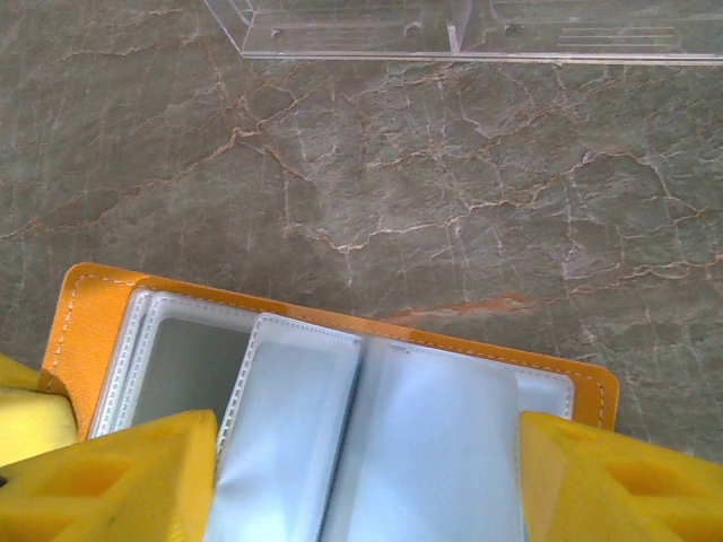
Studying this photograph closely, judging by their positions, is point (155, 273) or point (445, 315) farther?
point (155, 273)

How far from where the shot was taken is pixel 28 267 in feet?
0.714

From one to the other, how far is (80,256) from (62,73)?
117mm

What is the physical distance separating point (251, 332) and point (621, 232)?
10.7 centimetres

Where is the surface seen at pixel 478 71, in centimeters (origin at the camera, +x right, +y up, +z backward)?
(3.9, 6.8, -15.2)

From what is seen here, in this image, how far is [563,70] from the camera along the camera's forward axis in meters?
0.141

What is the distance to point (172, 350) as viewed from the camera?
115 millimetres

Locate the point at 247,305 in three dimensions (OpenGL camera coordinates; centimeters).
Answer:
(-3.3, -1.1, -12.3)

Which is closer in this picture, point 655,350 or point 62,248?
point 655,350

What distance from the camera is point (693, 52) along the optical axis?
12.8cm

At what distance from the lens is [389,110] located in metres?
0.162

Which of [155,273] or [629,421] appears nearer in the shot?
[629,421]

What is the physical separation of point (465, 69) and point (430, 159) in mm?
35

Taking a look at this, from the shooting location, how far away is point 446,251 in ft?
0.466

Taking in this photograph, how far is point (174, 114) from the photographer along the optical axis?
0.669 feet

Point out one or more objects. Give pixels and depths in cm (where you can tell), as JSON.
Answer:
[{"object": "holder", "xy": [452, 34], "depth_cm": 15.8}, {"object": "clear sleeves", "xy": [373, 439]}]

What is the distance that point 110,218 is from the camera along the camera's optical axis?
0.204m
